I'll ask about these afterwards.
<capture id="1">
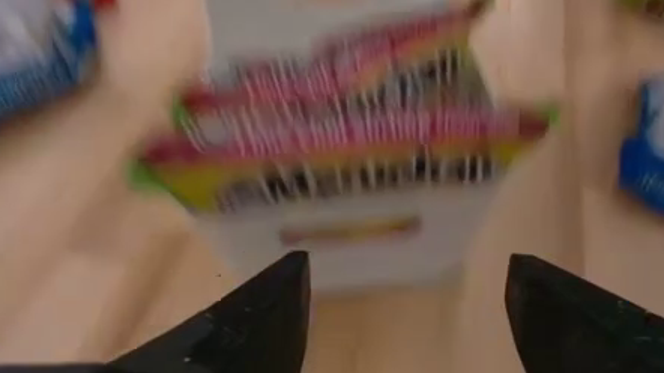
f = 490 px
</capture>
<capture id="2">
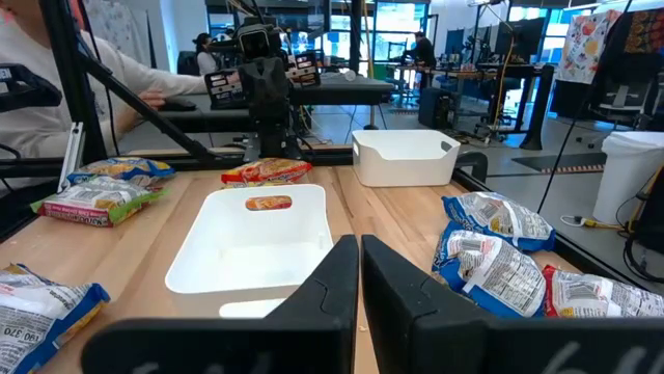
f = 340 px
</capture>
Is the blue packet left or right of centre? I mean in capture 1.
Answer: left
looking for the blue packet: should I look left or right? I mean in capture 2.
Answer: right
